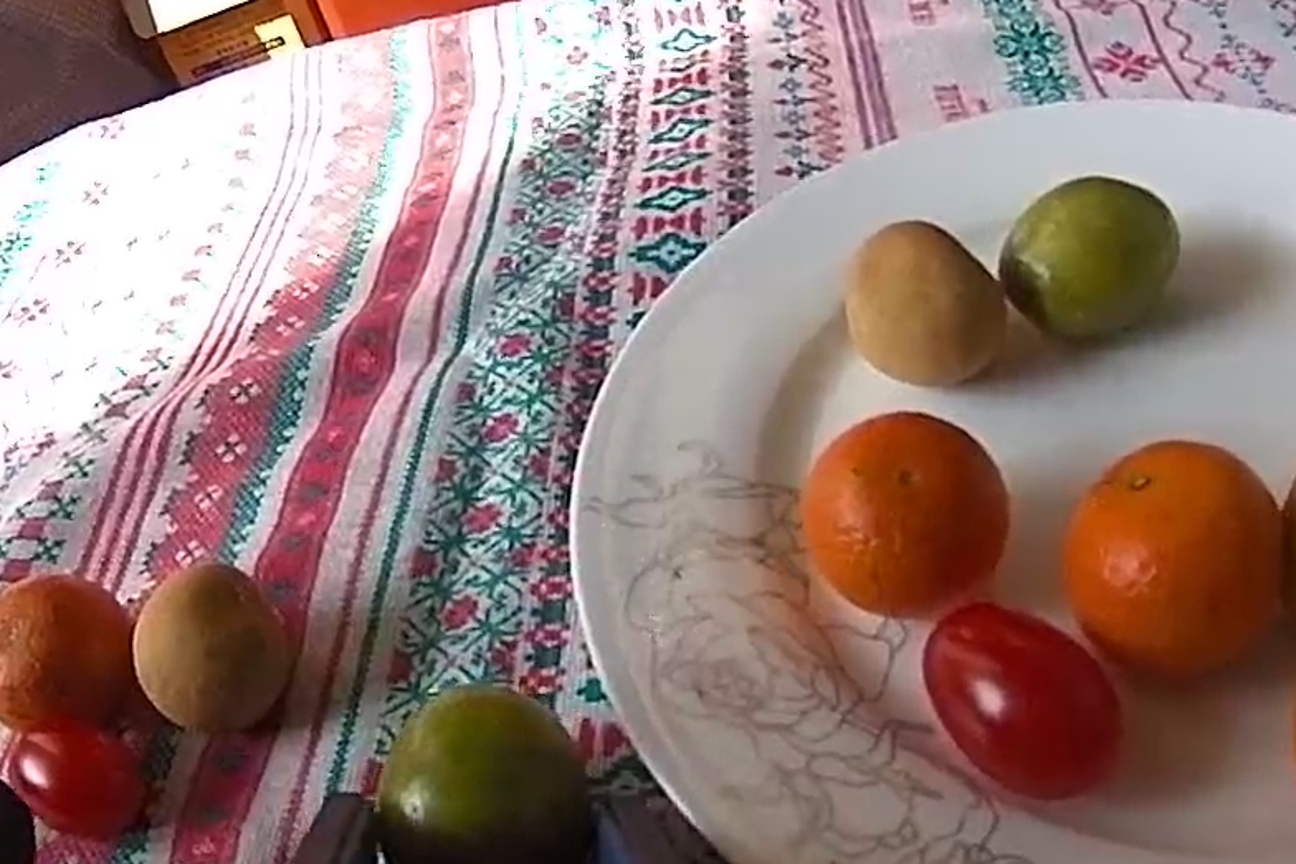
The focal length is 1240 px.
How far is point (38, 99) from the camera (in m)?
0.547
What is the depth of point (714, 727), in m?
0.164
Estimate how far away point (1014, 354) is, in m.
0.205
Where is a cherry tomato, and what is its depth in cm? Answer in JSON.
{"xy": [1020, 696], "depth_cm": 14.4}
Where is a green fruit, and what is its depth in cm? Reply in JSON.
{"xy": [1085, 263], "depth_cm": 18.9}
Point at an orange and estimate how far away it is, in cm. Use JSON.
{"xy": [901, 509], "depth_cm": 16.2}
